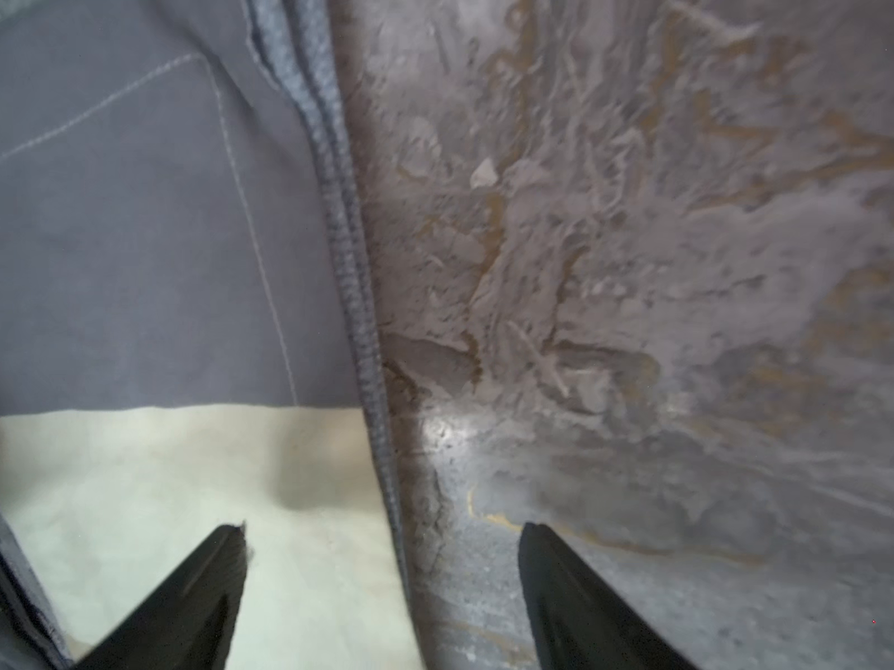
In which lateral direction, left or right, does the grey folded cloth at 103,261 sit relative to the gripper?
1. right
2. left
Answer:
2
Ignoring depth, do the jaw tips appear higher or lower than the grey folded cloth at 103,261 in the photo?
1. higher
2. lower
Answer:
2
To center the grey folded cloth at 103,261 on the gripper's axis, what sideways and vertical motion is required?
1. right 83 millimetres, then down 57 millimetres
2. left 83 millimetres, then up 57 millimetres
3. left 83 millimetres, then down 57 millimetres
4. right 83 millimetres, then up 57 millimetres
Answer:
2
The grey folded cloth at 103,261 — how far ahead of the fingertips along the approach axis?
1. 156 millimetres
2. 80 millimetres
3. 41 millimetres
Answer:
3
